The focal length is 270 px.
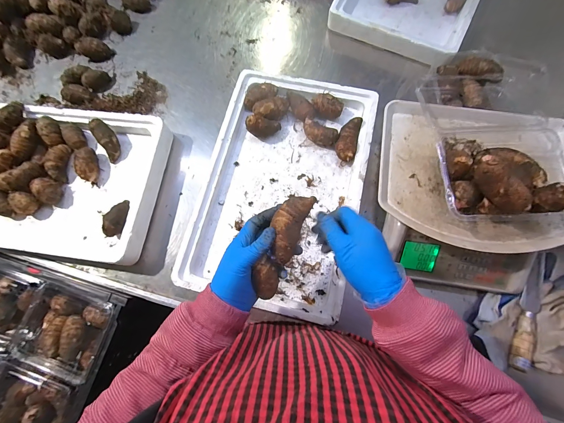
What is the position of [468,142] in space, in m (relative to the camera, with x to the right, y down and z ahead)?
(0.312, -0.115, 0.452)

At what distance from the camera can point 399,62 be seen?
2.154ft

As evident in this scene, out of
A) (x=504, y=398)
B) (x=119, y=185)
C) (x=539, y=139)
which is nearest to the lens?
(x=504, y=398)

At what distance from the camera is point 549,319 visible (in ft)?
1.54

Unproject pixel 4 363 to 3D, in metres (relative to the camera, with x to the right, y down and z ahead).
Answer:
(-0.511, 0.281, 0.500)

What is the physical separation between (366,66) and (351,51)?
0.197 feet

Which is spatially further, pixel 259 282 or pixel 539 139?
pixel 539 139

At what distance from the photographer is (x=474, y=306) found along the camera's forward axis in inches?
19.35

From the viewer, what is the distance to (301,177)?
54.9 centimetres

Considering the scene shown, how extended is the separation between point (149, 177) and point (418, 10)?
29.95 inches

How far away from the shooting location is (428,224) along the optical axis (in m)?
0.41

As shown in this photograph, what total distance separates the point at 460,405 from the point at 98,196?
65.6 cm

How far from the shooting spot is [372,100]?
56.5 centimetres

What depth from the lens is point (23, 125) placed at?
1.805ft

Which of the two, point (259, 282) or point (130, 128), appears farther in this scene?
point (130, 128)

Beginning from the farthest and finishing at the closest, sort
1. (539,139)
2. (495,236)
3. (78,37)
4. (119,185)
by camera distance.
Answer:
(78,37)
(119,185)
(539,139)
(495,236)

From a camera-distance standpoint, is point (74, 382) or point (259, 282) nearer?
point (259, 282)

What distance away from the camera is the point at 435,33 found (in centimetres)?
64.8

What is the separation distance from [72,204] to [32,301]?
196 mm

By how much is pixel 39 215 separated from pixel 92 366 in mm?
322

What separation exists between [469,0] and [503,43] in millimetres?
135

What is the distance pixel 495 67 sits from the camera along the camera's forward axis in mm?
541

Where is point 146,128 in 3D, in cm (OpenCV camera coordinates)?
(-28.1, -17.2, 55.9)
